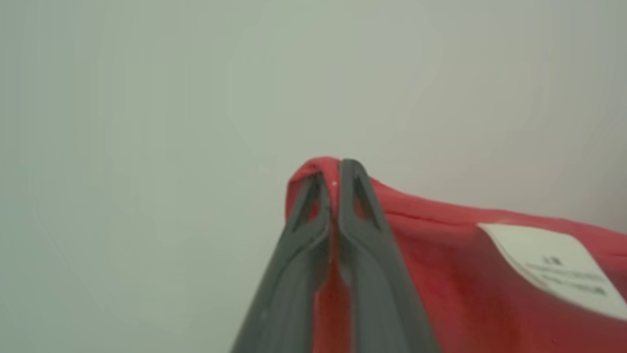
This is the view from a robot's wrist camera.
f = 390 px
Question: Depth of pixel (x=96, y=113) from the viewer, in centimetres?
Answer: Pixel (x=96, y=113) sits about 21.7 cm away.

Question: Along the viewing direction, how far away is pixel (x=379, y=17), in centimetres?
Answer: 26.5 cm.

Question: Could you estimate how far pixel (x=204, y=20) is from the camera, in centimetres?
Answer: 22.8 cm from the camera.

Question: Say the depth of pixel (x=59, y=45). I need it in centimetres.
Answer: The depth is 22.1 cm.

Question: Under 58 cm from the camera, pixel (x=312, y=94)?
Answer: Yes

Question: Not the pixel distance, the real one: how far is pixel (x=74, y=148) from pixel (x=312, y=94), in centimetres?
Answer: Just about 14.1 cm.

